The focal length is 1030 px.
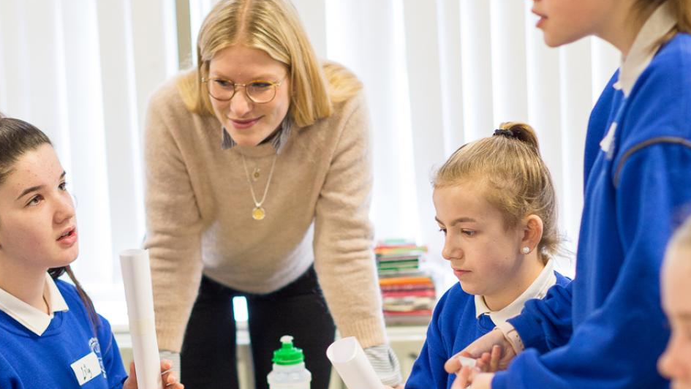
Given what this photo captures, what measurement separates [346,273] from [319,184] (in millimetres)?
228

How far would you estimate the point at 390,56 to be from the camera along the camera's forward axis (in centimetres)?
345

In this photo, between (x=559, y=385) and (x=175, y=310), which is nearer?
(x=559, y=385)

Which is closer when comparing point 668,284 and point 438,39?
point 668,284

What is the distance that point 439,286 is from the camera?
3.51 metres

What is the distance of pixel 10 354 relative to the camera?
1.81 meters

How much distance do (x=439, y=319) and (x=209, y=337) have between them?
3.10 ft

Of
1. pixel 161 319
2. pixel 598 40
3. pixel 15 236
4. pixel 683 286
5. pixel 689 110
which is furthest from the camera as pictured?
pixel 598 40

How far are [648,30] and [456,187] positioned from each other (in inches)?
24.0

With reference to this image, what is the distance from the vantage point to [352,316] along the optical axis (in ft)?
8.15

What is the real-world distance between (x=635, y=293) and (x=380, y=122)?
2337 mm

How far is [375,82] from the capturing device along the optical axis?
136 inches

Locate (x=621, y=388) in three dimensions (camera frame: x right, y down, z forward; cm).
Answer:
(32, 23, 121)

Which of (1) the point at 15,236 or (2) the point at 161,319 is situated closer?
(1) the point at 15,236

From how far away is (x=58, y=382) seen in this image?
188cm

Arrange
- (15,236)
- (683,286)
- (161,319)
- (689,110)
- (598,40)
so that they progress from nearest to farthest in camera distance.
(683,286) → (689,110) → (15,236) → (161,319) → (598,40)

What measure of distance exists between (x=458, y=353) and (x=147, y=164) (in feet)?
3.46

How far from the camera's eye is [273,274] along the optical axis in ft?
9.01

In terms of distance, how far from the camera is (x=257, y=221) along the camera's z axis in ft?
8.58

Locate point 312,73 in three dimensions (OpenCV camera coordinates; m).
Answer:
(-0.08, -0.28, 2.42)

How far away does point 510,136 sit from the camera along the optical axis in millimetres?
1950

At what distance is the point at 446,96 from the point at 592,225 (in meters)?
2.15

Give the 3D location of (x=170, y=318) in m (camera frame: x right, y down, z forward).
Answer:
(-0.42, 0.30, 2.46)
